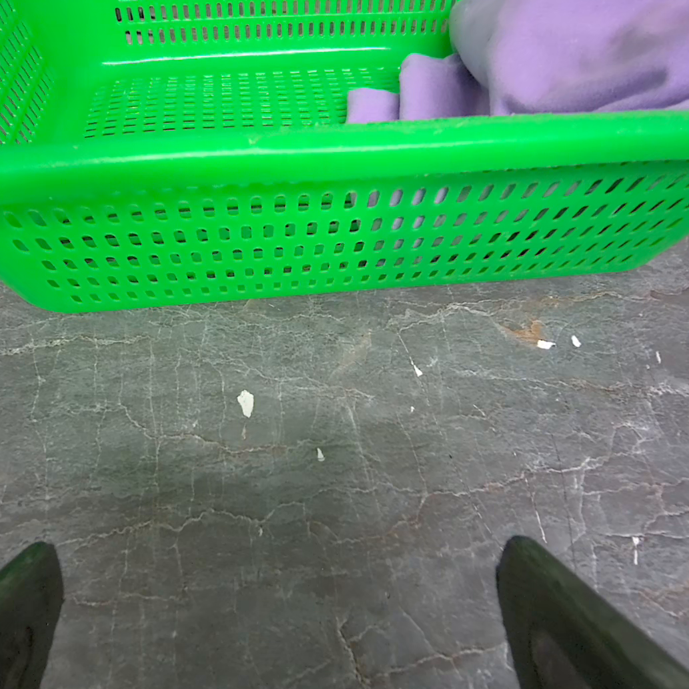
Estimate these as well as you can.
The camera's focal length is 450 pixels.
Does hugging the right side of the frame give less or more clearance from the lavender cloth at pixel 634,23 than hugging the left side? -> Less
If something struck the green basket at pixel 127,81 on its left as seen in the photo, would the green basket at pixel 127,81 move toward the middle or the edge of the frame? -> The middle
